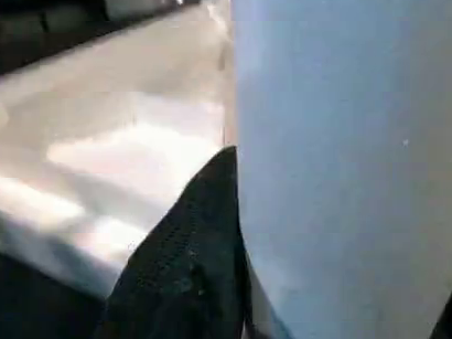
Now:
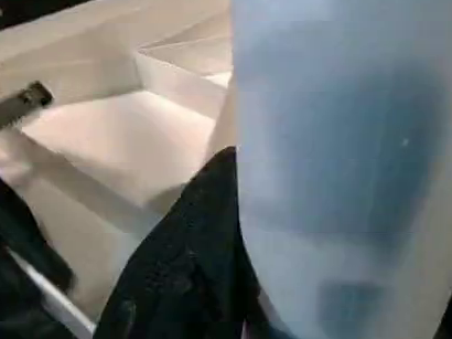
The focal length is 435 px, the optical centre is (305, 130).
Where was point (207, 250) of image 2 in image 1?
on the gripper
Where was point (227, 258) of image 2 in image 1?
on the gripper
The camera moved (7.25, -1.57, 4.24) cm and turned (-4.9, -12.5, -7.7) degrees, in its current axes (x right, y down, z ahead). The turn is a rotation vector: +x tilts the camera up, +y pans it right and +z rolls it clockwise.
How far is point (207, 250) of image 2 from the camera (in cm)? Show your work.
In image 1: it moves with the camera, so can't triangulate
Depth ≈ 6.3 cm
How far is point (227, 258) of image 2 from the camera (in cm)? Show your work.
In image 1: it moves with the camera, so can't triangulate
Depth ≈ 6.6 cm
